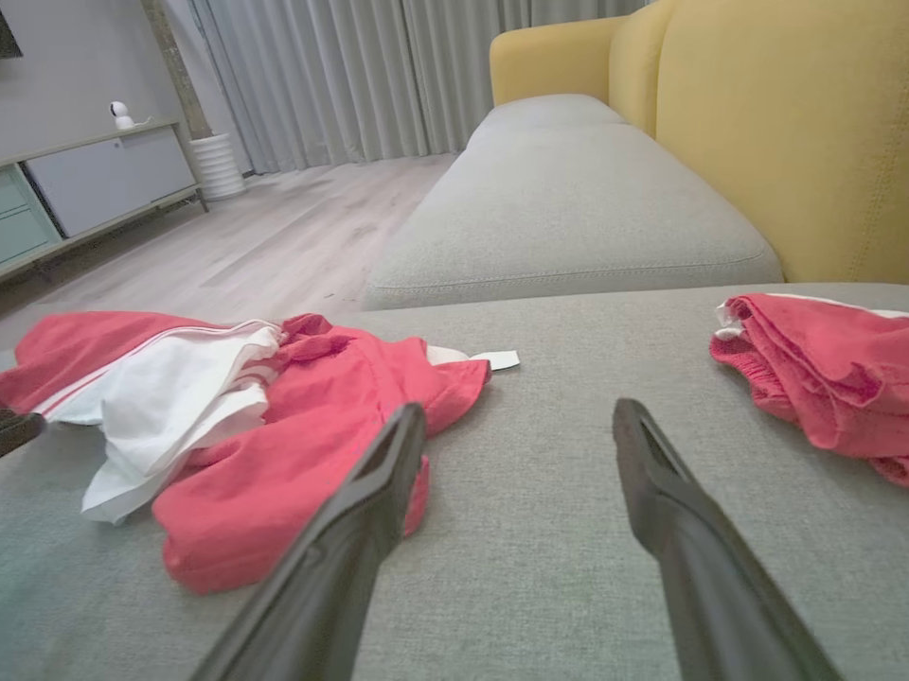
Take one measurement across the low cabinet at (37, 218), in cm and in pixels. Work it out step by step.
Physical size ≈ 37.2 cm
Opposite edges: (10, 159), (54, 255)
Size in the image = √((54 - 10)² + (255 - 159)²) = 106 px
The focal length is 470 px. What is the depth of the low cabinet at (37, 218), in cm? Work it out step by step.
Depth = focal length · physical size / size in the image = 470 · 37.2 / 106 = 164.9 cm
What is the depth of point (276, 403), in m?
0.28
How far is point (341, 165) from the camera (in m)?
3.56
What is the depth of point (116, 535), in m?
0.23
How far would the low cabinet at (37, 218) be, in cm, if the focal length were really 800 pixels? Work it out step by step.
Depth = focal length · physical size / size in the image = 800 · 37.2 / 106 = 280.8 cm
